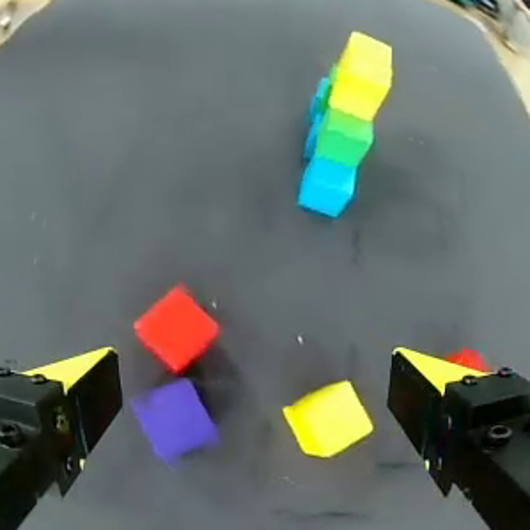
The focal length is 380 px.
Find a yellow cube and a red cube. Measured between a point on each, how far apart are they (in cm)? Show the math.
Yellow cube: pixel (328, 417), depth ≈ 16.3 cm
Red cube: pixel (176, 330), depth ≈ 17.1 cm
Gap across the image ≈ 8.5 cm
Depth gap = 17.1 - 16.3 = 0.8 cm
Straight-line distance = √(gap across the image² + depth gap²) = √(8.5² + 0.8²) = 8.5 cm
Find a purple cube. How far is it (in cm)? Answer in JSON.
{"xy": [172, 417], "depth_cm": 14.8}
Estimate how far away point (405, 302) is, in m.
0.24
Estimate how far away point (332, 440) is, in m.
0.16
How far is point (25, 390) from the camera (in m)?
0.06
